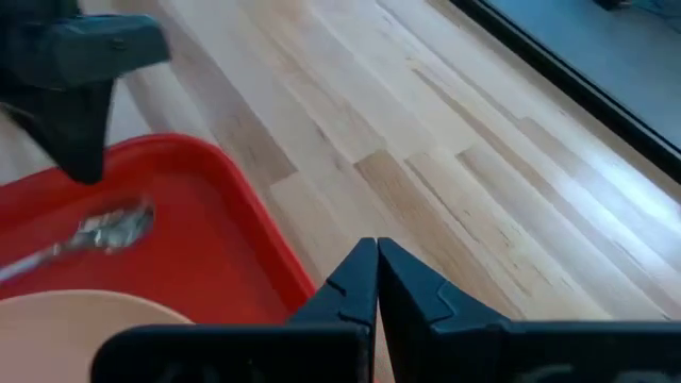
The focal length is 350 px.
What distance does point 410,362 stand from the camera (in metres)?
0.070

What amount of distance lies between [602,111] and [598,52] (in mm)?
2226

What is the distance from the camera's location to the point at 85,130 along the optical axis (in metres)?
0.204

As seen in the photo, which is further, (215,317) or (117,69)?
(215,317)

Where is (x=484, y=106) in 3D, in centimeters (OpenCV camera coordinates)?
(14.7, -9.3, 36.9)

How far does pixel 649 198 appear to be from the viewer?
33.3 cm

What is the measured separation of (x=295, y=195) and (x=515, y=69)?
1.013 ft

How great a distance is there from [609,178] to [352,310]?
38.2cm

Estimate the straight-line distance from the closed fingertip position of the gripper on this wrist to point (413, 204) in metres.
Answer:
0.194

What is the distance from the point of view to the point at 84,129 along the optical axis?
8.00 inches

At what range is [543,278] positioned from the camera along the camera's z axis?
0.914ft

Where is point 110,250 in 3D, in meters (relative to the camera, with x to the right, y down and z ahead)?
(-0.169, 0.041, 0.243)

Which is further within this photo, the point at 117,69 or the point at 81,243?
the point at 81,243

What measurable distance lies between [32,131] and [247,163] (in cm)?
14.1

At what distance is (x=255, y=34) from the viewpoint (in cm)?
38.3

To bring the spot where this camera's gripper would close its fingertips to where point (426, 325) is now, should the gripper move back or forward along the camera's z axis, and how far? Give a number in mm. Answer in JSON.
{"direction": "back", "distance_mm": 50}

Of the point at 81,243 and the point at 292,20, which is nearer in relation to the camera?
the point at 81,243

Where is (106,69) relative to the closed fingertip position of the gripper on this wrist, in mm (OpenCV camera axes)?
(-110, -70, 32)

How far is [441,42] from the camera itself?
1.367 ft

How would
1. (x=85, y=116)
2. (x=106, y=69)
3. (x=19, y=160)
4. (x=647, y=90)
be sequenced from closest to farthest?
1. (x=106, y=69)
2. (x=85, y=116)
3. (x=19, y=160)
4. (x=647, y=90)

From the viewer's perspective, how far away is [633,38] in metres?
2.194

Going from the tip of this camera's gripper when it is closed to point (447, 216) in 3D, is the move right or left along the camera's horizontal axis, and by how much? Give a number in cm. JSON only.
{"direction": "right", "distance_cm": 7.5}

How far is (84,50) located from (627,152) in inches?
18.07

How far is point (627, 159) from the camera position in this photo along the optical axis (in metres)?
0.357

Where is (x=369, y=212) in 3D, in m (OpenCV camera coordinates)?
(0.019, 0.016, 0.289)

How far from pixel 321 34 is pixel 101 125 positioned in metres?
0.264

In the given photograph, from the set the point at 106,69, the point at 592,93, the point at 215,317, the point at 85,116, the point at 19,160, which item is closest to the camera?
the point at 106,69
